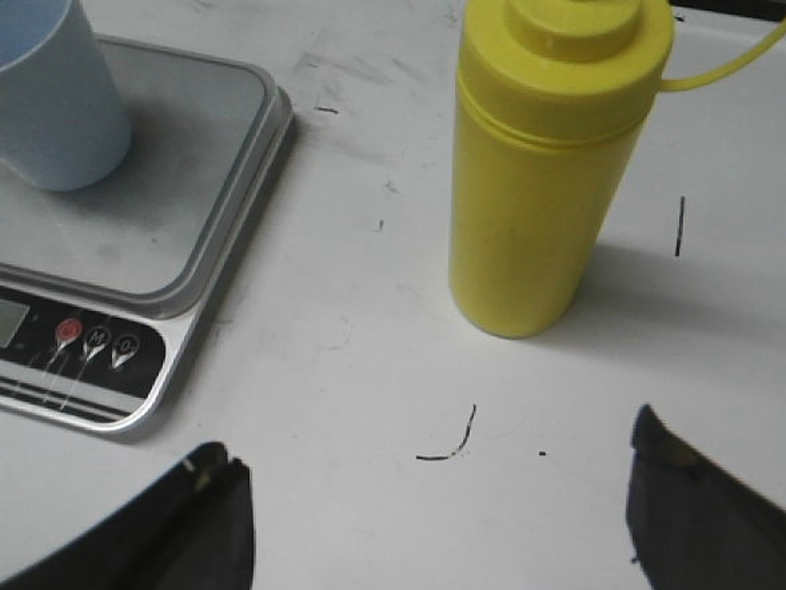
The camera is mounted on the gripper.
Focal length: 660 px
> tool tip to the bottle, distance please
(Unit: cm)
I'd put it at 11.9 cm.
